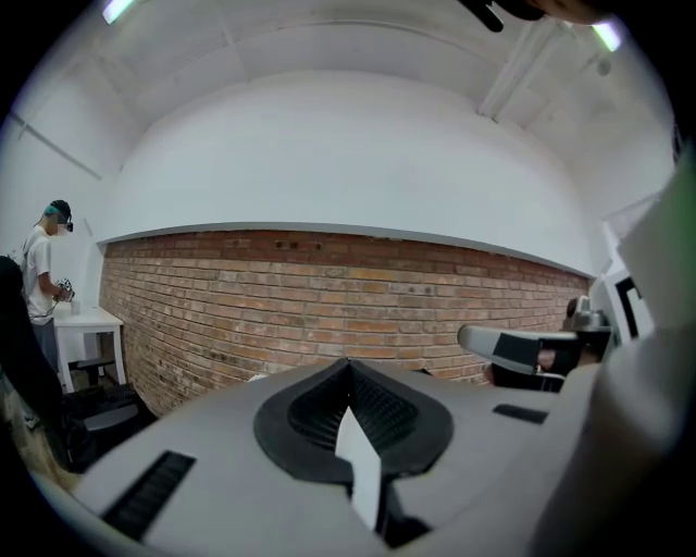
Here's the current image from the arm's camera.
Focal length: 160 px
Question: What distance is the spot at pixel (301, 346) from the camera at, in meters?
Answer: The spot at pixel (301, 346) sits about 0.692 meters away.

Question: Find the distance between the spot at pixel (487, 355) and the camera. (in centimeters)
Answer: Around 10.6 centimeters.

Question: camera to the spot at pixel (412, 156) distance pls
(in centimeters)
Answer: Its depth is about 69.3 centimeters.

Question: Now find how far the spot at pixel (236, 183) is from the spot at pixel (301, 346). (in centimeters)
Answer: About 85.0 centimeters, straight-line.

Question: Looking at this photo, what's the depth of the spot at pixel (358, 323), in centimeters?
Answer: Somewhere near 71.6 centimeters.

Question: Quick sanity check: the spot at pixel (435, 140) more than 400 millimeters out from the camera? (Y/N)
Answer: Y

